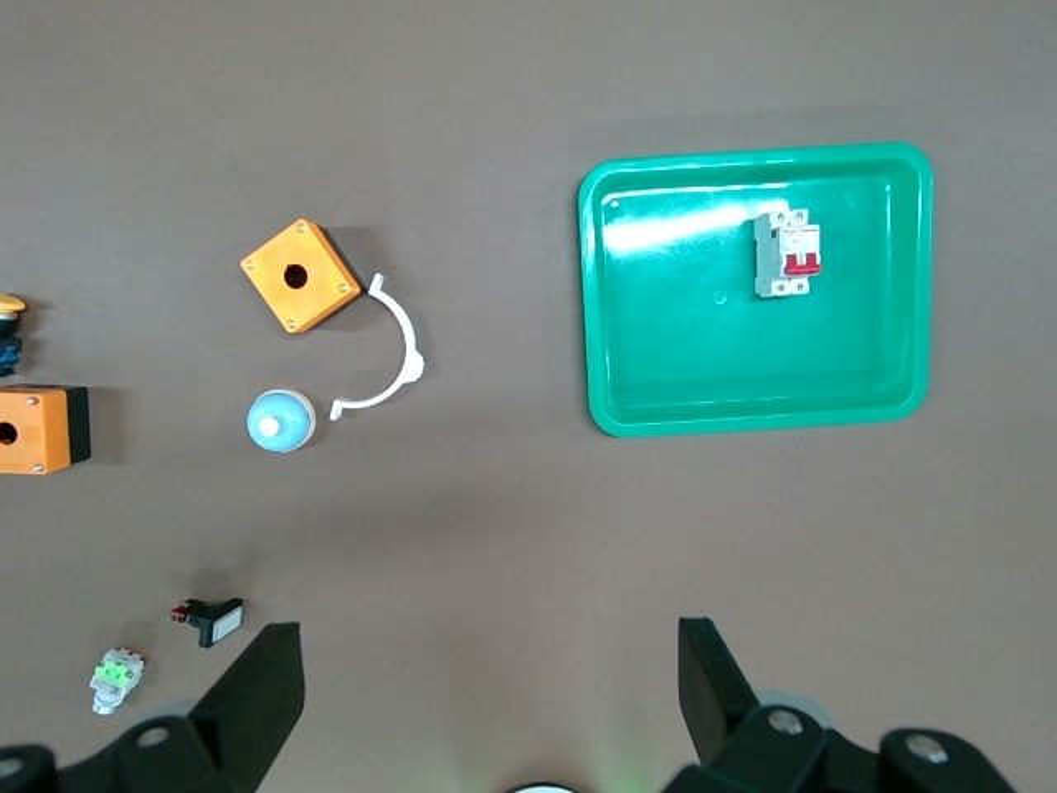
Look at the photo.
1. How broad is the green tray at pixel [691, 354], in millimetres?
331
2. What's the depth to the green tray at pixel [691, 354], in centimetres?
64
